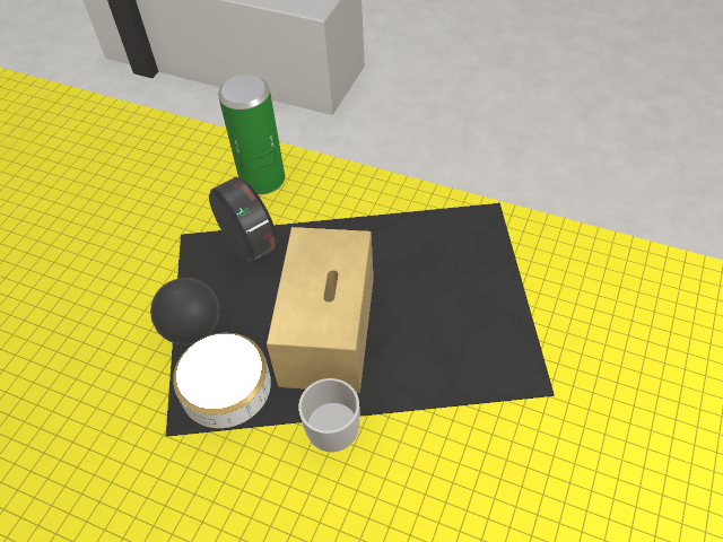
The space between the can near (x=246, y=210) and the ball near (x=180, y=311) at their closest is 2.1 inches.
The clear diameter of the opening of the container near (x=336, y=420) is 1.9 inches.
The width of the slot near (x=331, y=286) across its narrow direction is 0.4 inches.
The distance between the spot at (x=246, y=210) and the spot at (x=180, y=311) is 4.7 inches.
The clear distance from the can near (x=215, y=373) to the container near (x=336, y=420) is 1.6 inches.
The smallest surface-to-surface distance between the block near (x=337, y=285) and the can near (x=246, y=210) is 1.0 inches.
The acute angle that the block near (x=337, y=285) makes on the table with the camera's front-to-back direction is 9°.
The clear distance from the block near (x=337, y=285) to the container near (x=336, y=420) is 0.4 inches.
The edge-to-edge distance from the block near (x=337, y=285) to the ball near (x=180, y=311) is 2.5 inches.
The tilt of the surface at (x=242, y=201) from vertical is 71°.
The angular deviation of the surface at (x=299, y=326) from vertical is 90°.
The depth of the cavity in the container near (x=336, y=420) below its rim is 1.6 inches.
